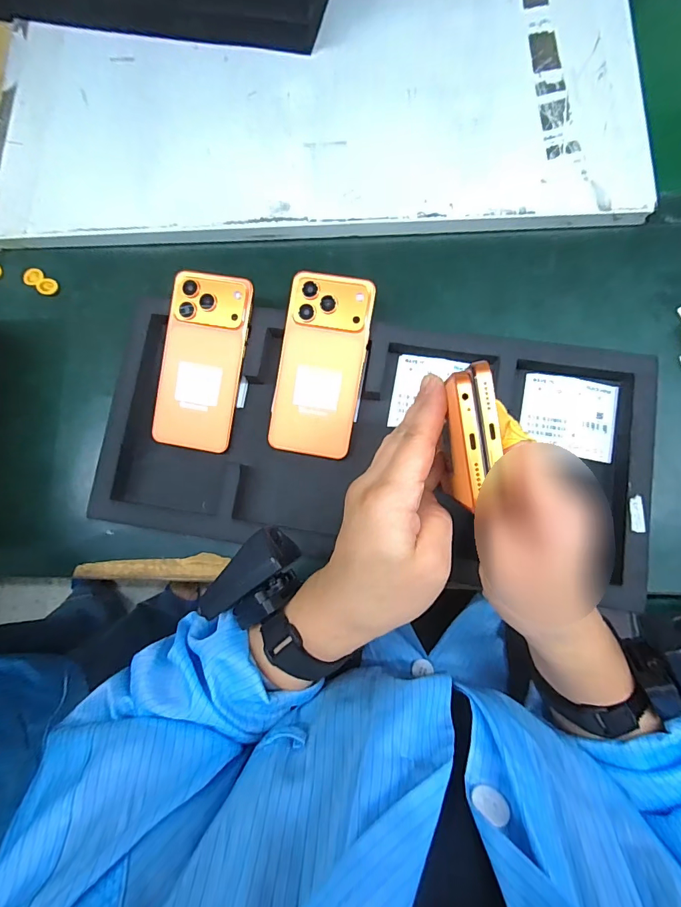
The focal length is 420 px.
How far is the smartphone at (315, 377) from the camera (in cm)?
38.3
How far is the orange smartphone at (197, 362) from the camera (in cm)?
39.2
